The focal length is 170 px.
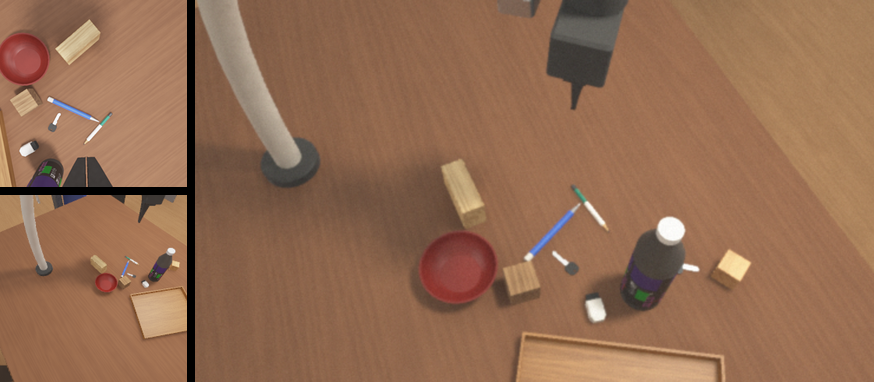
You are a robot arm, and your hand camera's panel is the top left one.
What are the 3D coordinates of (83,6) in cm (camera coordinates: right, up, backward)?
(-2.4, 20.4, -40.1)

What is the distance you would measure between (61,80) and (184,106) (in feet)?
0.992

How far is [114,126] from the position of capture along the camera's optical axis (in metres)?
0.415

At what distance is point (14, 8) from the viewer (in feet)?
1.296

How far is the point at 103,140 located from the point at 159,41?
27.2cm

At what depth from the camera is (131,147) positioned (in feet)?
1.372

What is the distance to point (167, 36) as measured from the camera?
41.1 centimetres

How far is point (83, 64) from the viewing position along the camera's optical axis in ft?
1.332

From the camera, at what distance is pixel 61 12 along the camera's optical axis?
0.399m

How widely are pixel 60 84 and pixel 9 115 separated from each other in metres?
0.140

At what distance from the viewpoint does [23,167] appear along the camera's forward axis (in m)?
0.410

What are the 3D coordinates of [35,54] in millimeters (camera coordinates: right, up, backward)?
(-134, 90, -397)

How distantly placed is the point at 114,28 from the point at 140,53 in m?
0.084

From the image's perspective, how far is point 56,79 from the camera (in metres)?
0.405

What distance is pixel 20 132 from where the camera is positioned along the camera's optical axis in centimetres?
40.7

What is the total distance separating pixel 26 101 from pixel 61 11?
221 mm

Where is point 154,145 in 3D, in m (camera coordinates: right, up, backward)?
(0.149, -0.127, -0.420)

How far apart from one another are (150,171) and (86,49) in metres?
0.334
